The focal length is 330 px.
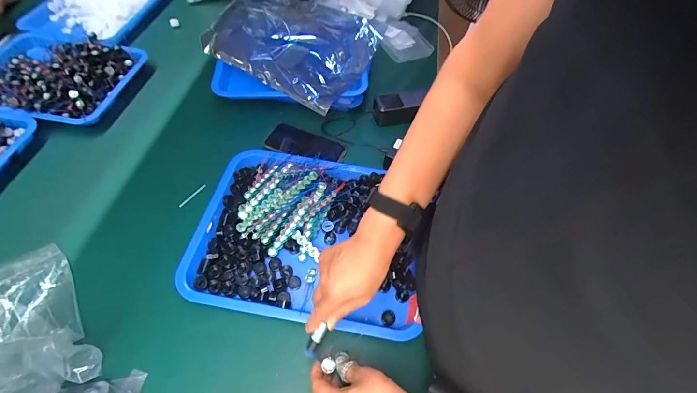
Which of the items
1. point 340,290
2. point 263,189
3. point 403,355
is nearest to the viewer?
point 340,290

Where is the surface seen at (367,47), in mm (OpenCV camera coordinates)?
(41, -323, 723)

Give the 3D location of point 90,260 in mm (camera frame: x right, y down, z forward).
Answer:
(-471, 116, 608)

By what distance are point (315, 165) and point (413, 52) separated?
1.629ft

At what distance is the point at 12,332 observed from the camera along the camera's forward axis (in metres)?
0.47

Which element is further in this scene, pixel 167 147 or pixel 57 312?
pixel 167 147

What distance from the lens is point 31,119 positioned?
646mm

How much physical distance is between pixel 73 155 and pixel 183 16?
406 mm

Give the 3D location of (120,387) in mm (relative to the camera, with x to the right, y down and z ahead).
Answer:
(-301, 252, 441)

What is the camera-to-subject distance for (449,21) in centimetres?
97.7

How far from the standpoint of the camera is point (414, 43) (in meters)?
0.92

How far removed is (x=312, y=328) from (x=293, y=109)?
51.8 cm

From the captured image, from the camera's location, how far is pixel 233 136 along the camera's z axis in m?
0.79

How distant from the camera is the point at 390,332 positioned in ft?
1.58

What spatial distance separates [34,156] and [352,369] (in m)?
0.70

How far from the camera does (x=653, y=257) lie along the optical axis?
0.15 meters

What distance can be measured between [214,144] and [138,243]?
262 mm

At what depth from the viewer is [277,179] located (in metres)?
0.58

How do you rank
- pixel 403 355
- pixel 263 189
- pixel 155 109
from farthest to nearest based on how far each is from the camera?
pixel 155 109 > pixel 263 189 > pixel 403 355

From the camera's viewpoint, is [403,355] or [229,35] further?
[229,35]

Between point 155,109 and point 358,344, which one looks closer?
point 358,344

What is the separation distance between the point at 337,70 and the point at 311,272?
44.4cm

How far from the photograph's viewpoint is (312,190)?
0.59m
